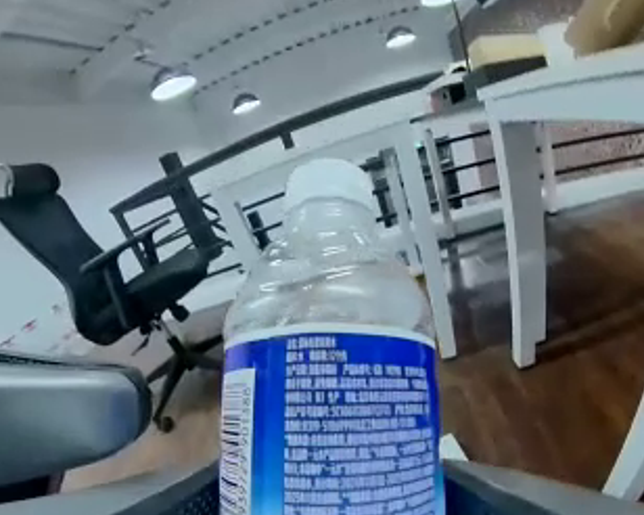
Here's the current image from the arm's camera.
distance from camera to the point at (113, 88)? About 12.6 feet.
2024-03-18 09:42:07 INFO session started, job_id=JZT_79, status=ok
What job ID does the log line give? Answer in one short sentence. The job ID is JZT_79.
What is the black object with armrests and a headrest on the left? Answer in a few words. An office chair.
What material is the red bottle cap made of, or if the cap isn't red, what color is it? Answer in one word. White
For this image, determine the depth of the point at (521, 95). That's 1.5 feet.
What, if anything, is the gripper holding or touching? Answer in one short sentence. It appears to be holding a clear plastic bottle with a blue label.
